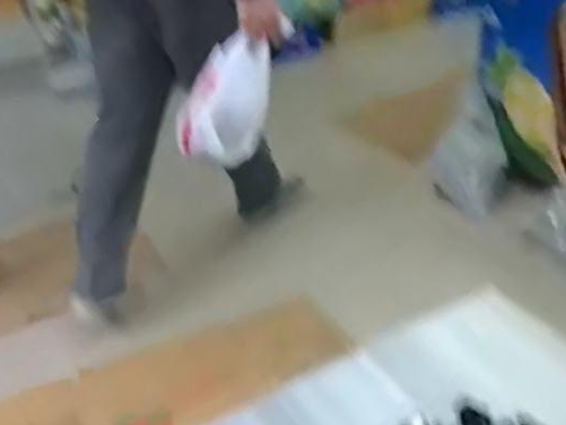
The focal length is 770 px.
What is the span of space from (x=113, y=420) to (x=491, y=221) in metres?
1.159

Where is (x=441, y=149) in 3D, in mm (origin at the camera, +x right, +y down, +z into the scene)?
(479, -191, 2364)

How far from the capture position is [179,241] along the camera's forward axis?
207.5 cm

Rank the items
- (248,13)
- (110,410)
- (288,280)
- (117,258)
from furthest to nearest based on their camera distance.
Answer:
1. (288,280)
2. (117,258)
3. (110,410)
4. (248,13)

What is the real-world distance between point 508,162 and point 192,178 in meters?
0.921

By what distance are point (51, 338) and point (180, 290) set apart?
36.1 cm

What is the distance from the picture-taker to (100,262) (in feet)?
6.518

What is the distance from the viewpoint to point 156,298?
207.4 cm

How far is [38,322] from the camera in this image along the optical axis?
203.0 centimetres

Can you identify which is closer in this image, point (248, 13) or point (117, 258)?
point (248, 13)

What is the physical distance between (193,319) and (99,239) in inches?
13.87

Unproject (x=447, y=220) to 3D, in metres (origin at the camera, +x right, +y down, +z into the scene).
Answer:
(0.476, 0.022, 2.279)

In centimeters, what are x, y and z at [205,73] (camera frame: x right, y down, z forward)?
(-15.2, -27.3, 150.6)

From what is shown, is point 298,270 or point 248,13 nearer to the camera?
point 248,13

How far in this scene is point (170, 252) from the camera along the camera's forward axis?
2067mm

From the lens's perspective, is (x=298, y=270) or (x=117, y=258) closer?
(x=117, y=258)

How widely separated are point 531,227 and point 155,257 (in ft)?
3.297

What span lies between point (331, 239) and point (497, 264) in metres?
0.480

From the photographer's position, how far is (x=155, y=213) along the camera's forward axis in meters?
2.006

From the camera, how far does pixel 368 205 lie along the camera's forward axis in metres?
2.389

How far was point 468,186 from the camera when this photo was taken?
90.21 inches

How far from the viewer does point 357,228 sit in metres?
2.351

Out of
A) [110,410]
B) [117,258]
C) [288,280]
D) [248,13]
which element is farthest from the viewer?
[288,280]
